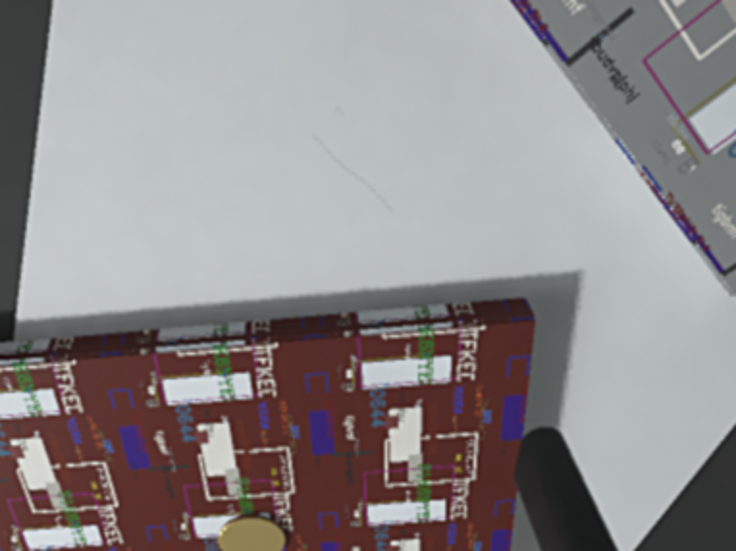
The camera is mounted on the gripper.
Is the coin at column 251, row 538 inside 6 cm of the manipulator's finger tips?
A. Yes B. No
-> B. No
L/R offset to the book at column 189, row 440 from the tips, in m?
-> left by 0.013 m
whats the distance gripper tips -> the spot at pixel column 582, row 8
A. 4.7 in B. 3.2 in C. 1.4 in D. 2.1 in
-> A. 4.7 in
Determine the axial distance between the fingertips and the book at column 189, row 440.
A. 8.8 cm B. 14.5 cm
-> A. 8.8 cm
